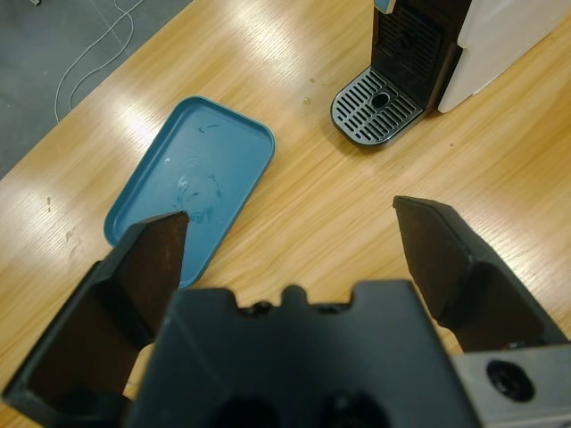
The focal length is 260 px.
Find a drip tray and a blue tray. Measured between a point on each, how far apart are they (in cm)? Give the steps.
Drip tray: pixel (371, 111), depth ~ 29.5 cm
Blue tray: pixel (205, 162), depth ~ 36.0 cm
Gap in the image plane ~ 21.0 cm
Depth gap = 36.0 - 29.5 = 6.5 cm
Distance = sqrt(gap in the image plane**2 + depth gap**2) = sqrt(21.0**2 + 6.5**2) = 22.0 cm
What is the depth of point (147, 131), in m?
0.393
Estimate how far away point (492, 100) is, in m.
0.291
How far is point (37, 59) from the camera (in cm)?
174.8
